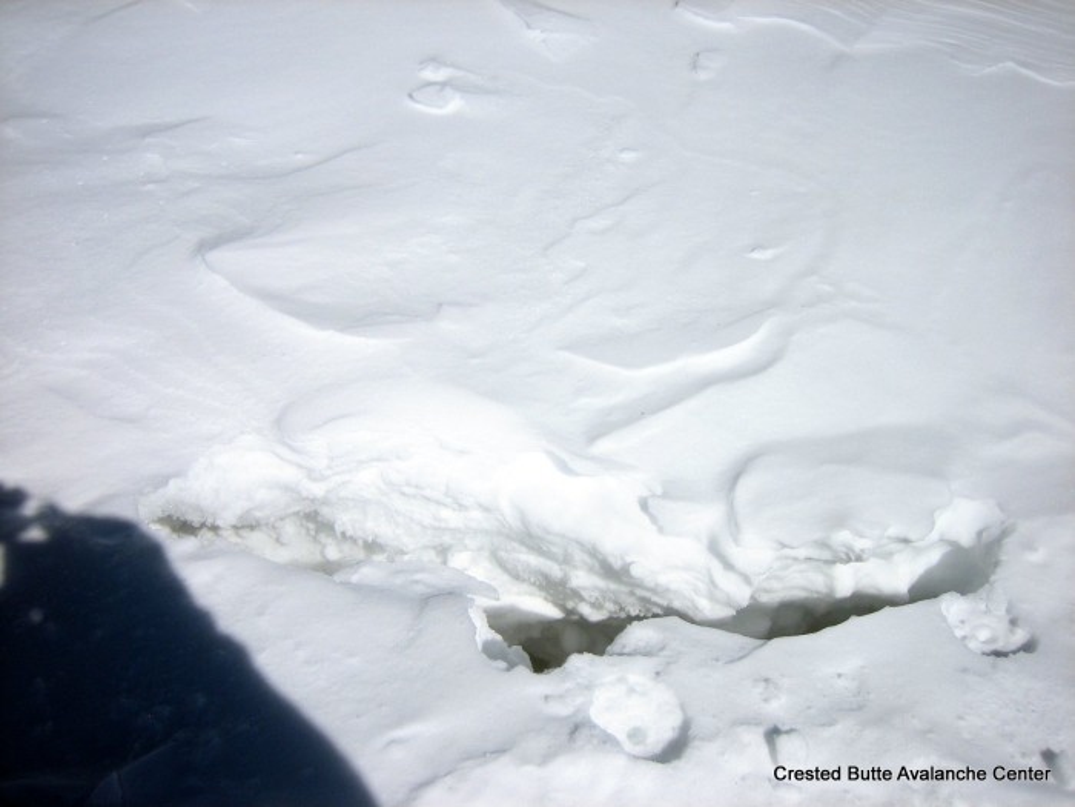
In camera coordinates, the snow chunk at 638,714 has a depth of 1.11 m.
Measured across, the snow chunk at 638,714 comes to 0.11 m.
Physically, the snow cavity at 559,531 is about 1.18 m in length.
In camera coordinates, the snow cavity at 559,531 has a depth of 1.31 m.
